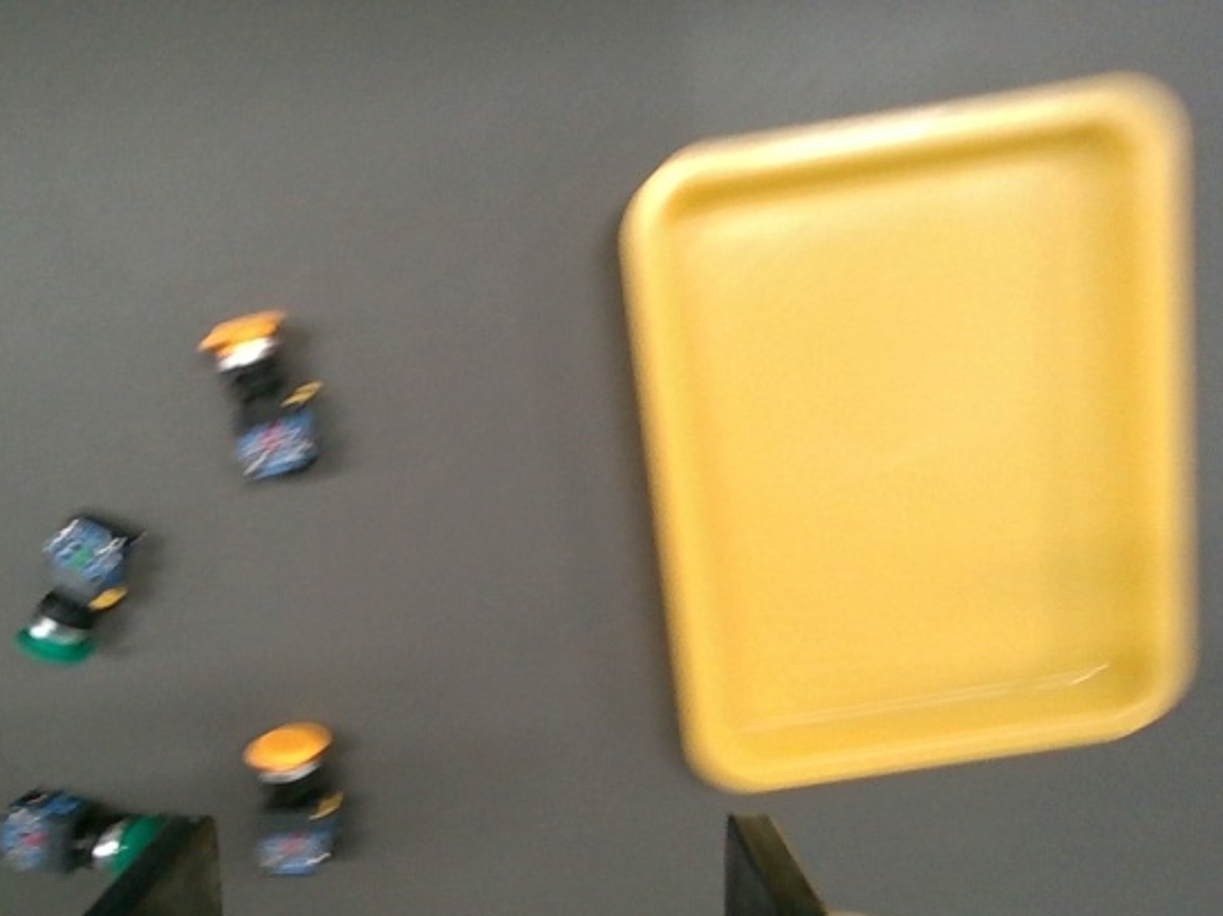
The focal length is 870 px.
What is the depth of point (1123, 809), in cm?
50.9
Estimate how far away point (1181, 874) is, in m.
0.516
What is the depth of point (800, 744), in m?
0.486
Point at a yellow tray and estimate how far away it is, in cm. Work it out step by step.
Position in the image: (912, 319)
Endpoints: (894, 115), (975, 757)
Size in pixels = sqrt((975 - 894)^2 + (757 - 115)^2) = 647 px
True size ≈ 33.7 cm
Distance = focal length * true size / size in pixels = 870 * 33.7 / 647 = 45.3 cm
